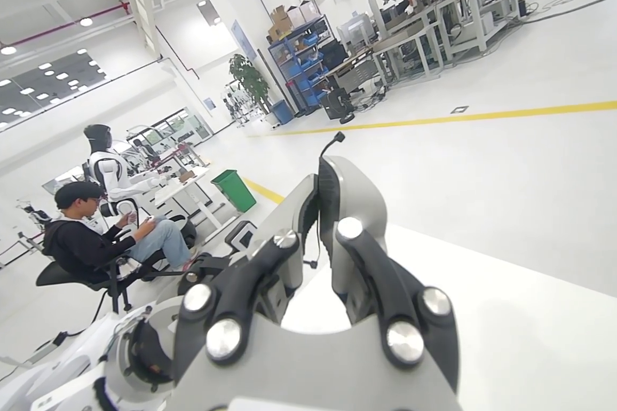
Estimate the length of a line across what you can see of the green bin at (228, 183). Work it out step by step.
Actual span ~ 49.1 cm
Edges: (221, 173), (251, 206)
Apparent span = sqrt((251 - 221)**2 + (206 - 173)**2) = 45 px
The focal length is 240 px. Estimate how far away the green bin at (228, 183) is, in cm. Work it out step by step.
Depth = focal length * actual span / apparent span = 240 * 49.1 / 45 = 261.9 cm
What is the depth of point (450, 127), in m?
2.031
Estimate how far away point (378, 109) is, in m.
3.338
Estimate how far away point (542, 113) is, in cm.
159.4
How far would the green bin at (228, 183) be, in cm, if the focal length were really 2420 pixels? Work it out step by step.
Depth = focal length * actual span / apparent span = 2420 * 49.1 / 45 = 2640.5 cm
